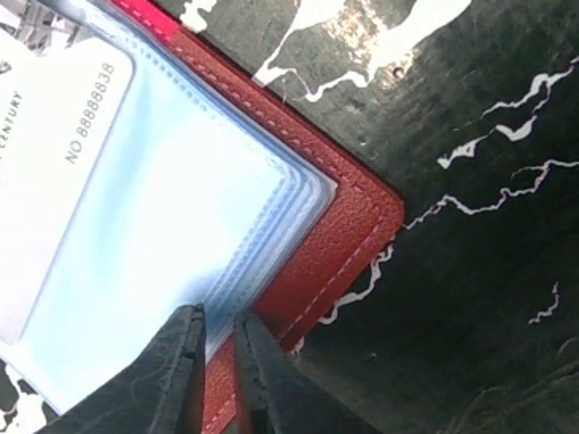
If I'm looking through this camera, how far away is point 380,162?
roughly 0.133 m
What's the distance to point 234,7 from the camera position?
roughly 0.134 m
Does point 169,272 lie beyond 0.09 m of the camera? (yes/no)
yes
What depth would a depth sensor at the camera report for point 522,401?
roughly 0.137 m
